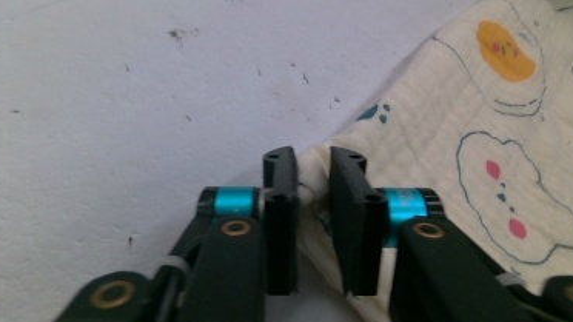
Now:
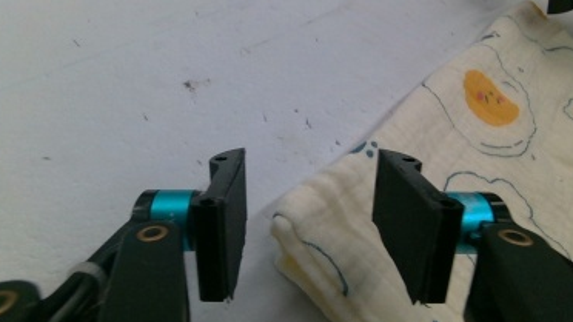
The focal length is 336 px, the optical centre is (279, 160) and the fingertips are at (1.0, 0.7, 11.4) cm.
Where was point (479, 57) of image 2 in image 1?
[493, 9]
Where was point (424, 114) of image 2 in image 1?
[439, 67]
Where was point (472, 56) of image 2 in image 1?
[484, 8]
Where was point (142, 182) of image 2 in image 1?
[126, 139]
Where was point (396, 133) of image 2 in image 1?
[408, 92]
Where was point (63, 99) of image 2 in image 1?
[33, 46]
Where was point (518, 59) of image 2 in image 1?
[533, 12]
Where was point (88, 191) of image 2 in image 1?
[65, 148]
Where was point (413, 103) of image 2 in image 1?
[425, 58]
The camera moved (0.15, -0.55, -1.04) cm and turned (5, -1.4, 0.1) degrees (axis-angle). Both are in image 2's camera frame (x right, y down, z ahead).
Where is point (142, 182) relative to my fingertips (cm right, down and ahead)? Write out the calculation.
In image 1: (126, 139)
Lens distortion: small
Corrected for the turn = (126, 139) rotated by (-5, 1.4, -0.1) degrees = (136, 169)
Disparity in y = 169 - 182 = -13 px
Pixels from centre = 169 - 160 = 9 px
Depth = (focal length × move down - pixels from centre × move ahead) / disparity = (336 × (-0.55) - 9 × (-1.04)) / (-13) = (-184.8 - (-9.36)) / (-13) = -175.44 / (-13) = 13.5 cm
Right of the camera = (x - centre x) × depth / focal length = (142 - 279) × 13.5 / 336 = -5.5 cm
Down from the camera = (y - centre y) × depth / focal length = (182 - 160) × 13.5 / 336 = 0.9 cm
Offset = (right, down, depth) - fingertips = (-5.5, 0.9, 13.5) - (1.0, 0.7, 11.4) = (-6.5, 0.2, 2.1) cm
Between the fingers? no
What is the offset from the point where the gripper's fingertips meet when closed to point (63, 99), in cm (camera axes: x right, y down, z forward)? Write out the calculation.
In image 1: (33, 46)
Lens distortion: small
Corrected for the turn = (33, 46) rotated by (-5, 1.4, -0.1) degrees = (51, 80)
Disparity in y = 80 - 99 = -19 px
Pixels from centre = 80 - 160 = -80 px
Depth = (focal length × move down - pixels from centre × move ahead) / disparity = (336 × (-0.55) - (-80) × (-1.04)) / (-19) = (-184.8 - 83.2) / (-19) = -268 / (-19) = 14.1 cm
Right of the camera = (x - centre x) × depth / focal length = (63 - 279) × 14.1 / 336 = -9.1 cm
Down from the camera = (y - centre y) × depth / focal length = (99 - 160) × 14.1 / 336 = -2.6 cm
Offset = (right, down, depth) - fingertips = (-9.1, -2.6, 14.1) - (1.0, 0.7, 11.4) = (-10.1, -3.3, 2.7) cm
Between the fingers? no
